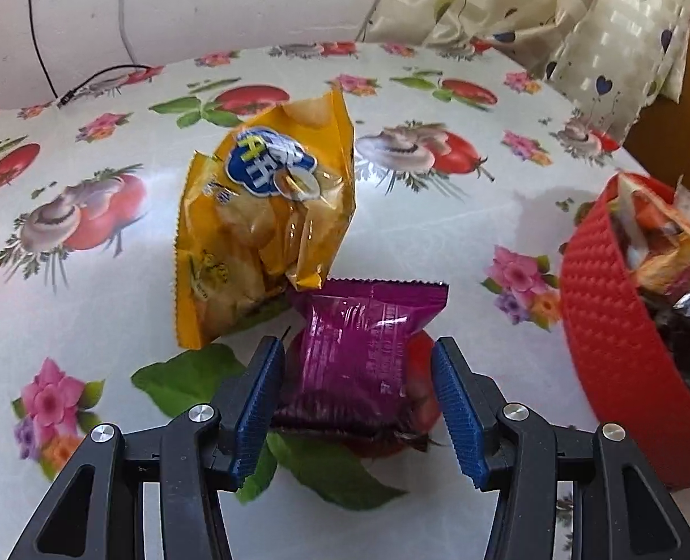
Estimate the distance that separates the yellow chip bag at column 266, row 216 and the red bowl at column 611, row 330. In meters, please.
Answer: The segment joining the yellow chip bag at column 266, row 216 and the red bowl at column 611, row 330 has a length of 0.155 metres.
Estimate the distance that separates pixel column 272, row 347 and the purple snack packet at column 357, row 359. In meters, please.
Answer: The segment joining pixel column 272, row 347 and the purple snack packet at column 357, row 359 has a length of 0.027 metres.
Estimate the distance that separates pixel column 484, row 65 and pixel column 299, row 465. In meters, please.
Answer: The segment joining pixel column 484, row 65 and pixel column 299, row 465 has a length of 0.514 metres.
Estimate the distance that separates pixel column 200, row 200 and pixel column 516, row 288. In meters, please.
Answer: The segment joining pixel column 200, row 200 and pixel column 516, row 288 has a length of 0.161 metres.
Estimate the distance that separates pixel column 371, row 277 and pixel column 624, row 152. In meters, please.
Answer: The segment joining pixel column 371, row 277 and pixel column 624, row 152 has a length of 0.354 metres.
